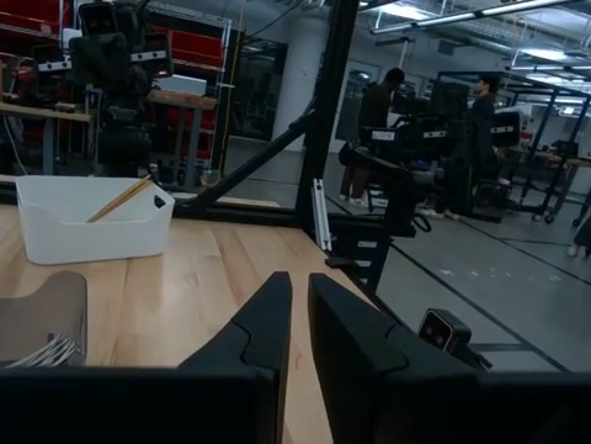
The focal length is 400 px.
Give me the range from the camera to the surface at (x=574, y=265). 168.5 in.
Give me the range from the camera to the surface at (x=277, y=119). 205.6 in.
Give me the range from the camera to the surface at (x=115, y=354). 13.9 in.
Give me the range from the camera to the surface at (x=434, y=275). 126.2 in.
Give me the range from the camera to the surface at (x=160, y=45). 20.9 in.
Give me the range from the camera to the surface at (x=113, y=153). 25.6 in.
